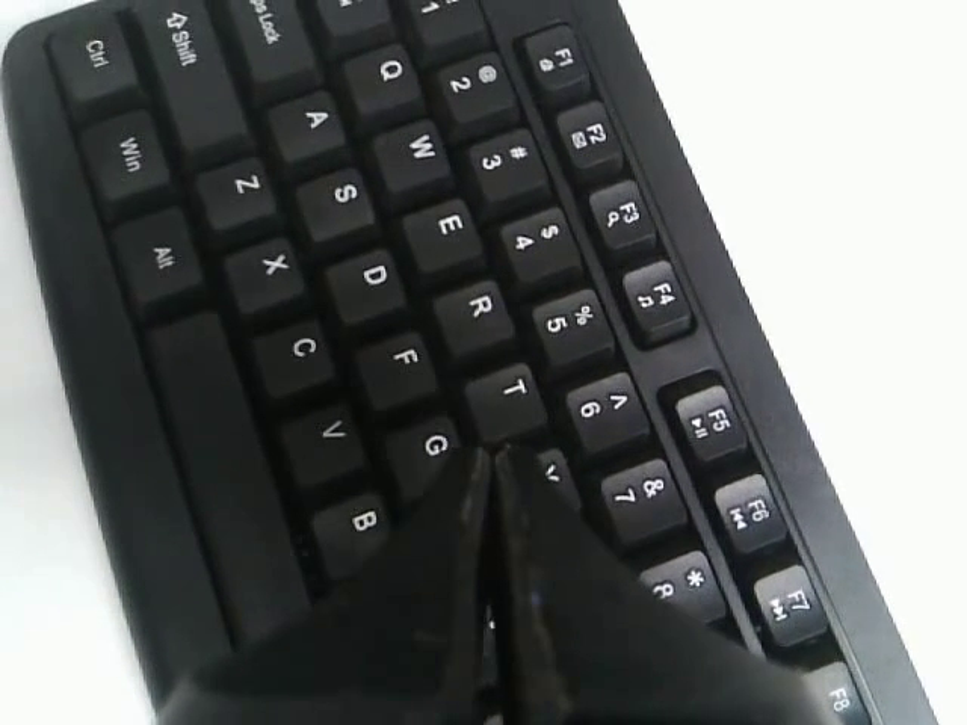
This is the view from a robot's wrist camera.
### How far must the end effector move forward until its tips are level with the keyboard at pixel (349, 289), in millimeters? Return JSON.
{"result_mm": 49}

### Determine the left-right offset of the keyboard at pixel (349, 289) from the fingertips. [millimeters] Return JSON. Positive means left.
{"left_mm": 29}

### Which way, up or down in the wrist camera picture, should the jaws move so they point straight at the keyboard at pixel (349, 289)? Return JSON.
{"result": "up"}

